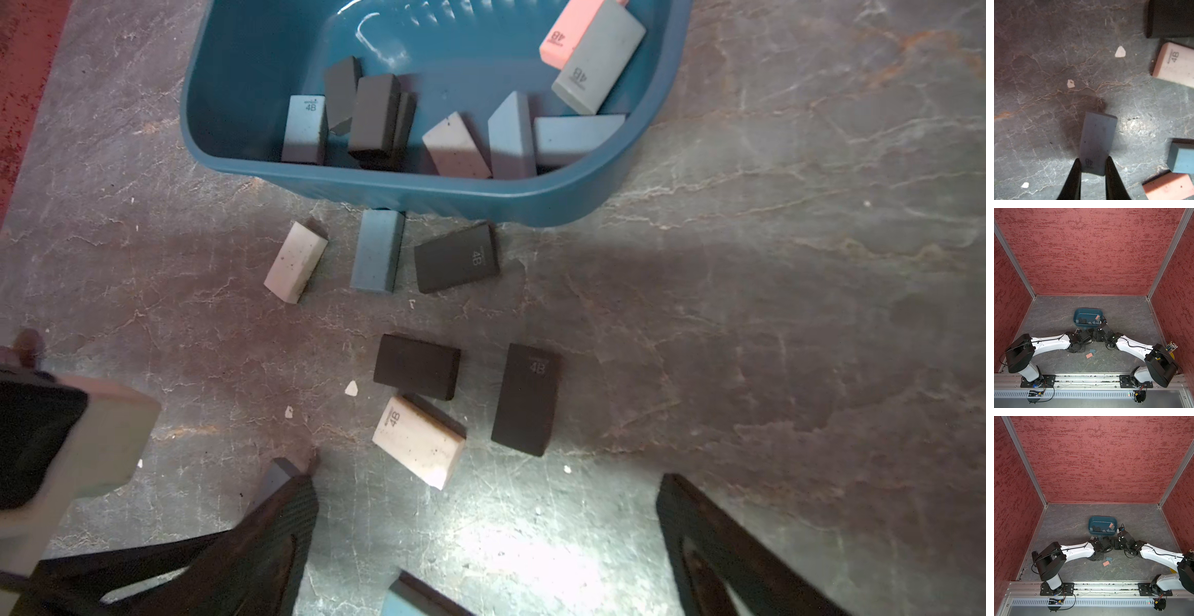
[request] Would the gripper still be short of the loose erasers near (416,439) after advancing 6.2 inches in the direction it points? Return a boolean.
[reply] False
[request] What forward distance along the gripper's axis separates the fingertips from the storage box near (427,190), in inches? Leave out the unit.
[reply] 2.7
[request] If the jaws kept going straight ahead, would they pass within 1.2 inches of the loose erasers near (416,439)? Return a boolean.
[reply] False
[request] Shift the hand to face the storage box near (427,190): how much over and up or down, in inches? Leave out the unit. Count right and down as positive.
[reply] (-0.9, -2.6)
